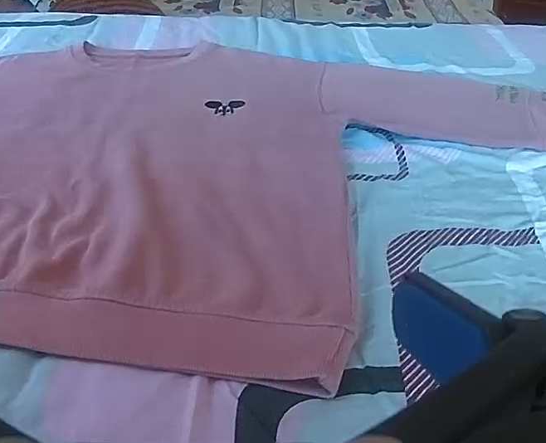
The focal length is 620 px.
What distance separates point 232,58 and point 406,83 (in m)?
0.224

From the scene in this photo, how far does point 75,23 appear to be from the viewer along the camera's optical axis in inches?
35.83

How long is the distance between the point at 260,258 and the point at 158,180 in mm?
138

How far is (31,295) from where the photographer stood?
410mm

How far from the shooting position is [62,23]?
909 mm

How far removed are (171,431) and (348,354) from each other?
0.117m

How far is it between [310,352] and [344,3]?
1.878 metres

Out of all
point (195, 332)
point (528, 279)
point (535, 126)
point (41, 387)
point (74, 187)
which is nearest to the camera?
point (41, 387)

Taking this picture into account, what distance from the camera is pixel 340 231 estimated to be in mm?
486

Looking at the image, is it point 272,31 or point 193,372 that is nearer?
point 193,372

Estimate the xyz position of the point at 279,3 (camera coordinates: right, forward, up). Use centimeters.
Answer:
(3.0, 201.9, 73.5)

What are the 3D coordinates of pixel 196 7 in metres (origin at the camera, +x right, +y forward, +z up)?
(-0.248, 1.958, 0.708)

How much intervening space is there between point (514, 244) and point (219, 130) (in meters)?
0.309

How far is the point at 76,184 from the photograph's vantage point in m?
0.527

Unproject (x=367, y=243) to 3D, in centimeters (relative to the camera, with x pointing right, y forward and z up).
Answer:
(7.3, 48.0, -1.8)

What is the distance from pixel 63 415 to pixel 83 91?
18.14 inches

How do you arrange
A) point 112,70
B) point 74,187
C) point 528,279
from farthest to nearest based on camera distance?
point 112,70 > point 74,187 > point 528,279

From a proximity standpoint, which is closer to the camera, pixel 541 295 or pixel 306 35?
pixel 541 295

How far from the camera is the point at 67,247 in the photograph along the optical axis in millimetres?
454

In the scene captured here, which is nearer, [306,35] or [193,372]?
[193,372]

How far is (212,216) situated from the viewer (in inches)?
19.44

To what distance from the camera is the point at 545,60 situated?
811mm

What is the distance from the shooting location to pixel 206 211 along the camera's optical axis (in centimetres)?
49.9
